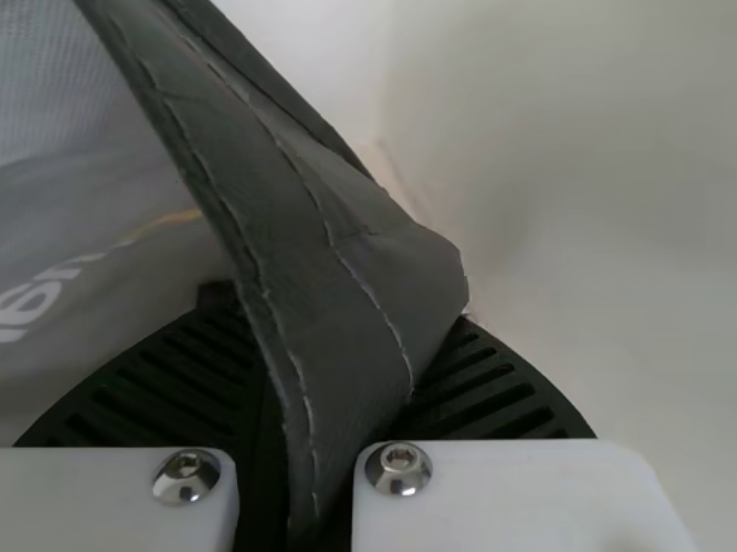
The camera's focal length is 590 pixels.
For my depth test, please say which of pixel (584, 9) and pixel (596, 355) is the farther object.
Answer:
Pixel (596, 355)
Please report the distance between the lens and pixel (519, 94).
Answer:
347 millimetres
How far would I have to move to get from pixel (519, 94) to pixel (596, 355) in a straight line?
Answer:
171 millimetres
Tell which is farther away: pixel (512, 129) or pixel (469, 167).
Answer:
Pixel (469, 167)
Measure the straight-line distance from pixel (584, 9) to pixel (521, 269).
Answer:
190 millimetres
In this picture, how far from the camera is pixel (521, 269)?
Answer:
422 millimetres
Along the viewing direction, how far away is pixel (425, 55)?
Answer:
446 millimetres
